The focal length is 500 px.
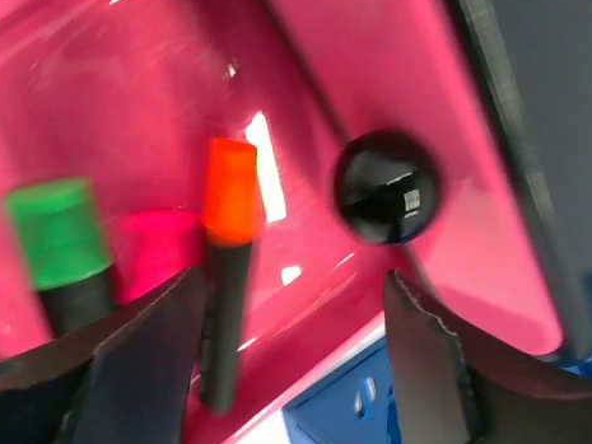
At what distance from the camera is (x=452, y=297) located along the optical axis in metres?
0.177

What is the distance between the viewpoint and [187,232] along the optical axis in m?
0.190

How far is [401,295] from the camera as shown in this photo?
12.5 centimetres

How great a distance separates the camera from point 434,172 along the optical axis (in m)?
0.125

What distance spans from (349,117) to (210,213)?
0.068 meters

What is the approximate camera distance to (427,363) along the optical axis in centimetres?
9.7

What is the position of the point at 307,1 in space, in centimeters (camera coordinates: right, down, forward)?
(0.3, -5.4, 12.2)

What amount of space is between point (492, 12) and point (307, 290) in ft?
0.498

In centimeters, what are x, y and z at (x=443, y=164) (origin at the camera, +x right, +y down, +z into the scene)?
(3.8, -1.5, 12.6)

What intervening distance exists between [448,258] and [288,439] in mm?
225

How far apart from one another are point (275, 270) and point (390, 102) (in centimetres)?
11.4

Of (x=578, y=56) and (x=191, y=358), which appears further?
(x=191, y=358)

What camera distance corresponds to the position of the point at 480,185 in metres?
0.122

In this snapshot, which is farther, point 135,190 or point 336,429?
point 336,429

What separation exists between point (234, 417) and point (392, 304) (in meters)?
0.109

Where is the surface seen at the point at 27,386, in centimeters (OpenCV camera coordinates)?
(-3.4, 2.1, 6.3)

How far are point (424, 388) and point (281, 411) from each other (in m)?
0.245

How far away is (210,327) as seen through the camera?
191 mm

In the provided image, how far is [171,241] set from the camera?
0.189 metres

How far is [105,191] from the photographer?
0.615 feet

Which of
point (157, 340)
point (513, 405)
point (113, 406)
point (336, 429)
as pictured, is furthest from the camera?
point (336, 429)

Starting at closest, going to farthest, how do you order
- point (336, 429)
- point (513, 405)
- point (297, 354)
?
point (513, 405) < point (297, 354) < point (336, 429)
